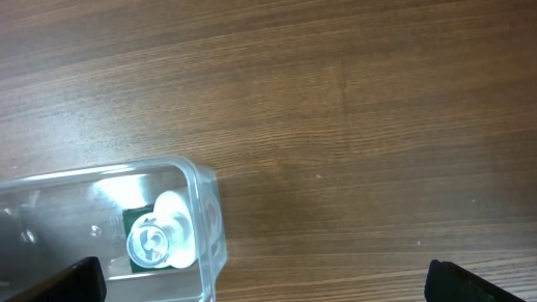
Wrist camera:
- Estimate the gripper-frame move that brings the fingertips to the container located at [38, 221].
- 27.1 cm to the left; 16.0 cm down; 24.0 cm forward
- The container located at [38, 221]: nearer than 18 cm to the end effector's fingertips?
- nope
